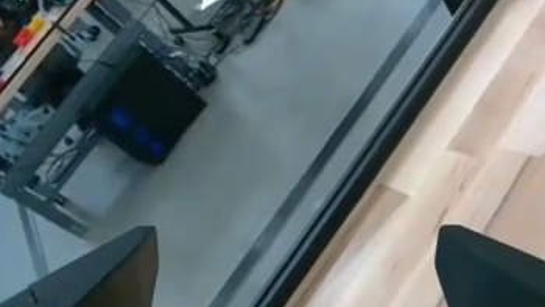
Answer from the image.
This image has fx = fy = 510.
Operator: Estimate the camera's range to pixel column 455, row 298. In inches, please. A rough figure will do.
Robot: The depth is 4 in.
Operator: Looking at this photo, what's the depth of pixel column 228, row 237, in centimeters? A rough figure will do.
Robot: Close to 213 cm.
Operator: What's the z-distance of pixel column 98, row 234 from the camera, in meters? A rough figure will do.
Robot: Pixel column 98, row 234 sits about 2.87 m away.
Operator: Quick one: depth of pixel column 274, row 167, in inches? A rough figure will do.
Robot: It's 87 in away.
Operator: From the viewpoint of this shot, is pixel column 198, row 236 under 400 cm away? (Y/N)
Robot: Y
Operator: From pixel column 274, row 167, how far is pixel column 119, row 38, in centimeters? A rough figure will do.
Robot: Straight line: 119 cm.
